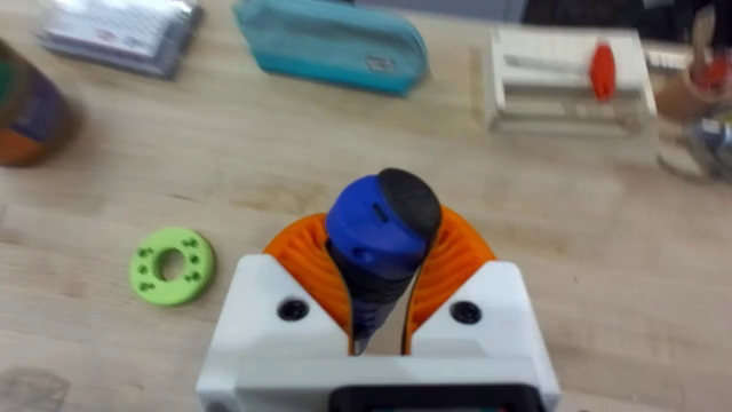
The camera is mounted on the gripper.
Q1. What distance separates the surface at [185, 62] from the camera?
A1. about 0.59 m

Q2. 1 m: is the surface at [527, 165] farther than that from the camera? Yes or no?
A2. no

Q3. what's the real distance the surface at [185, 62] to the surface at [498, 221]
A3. about 0.48 m

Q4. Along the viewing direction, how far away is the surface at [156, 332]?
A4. about 0.46 m

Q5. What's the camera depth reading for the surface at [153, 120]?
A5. about 0.56 m

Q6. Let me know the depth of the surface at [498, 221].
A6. about 0.51 m

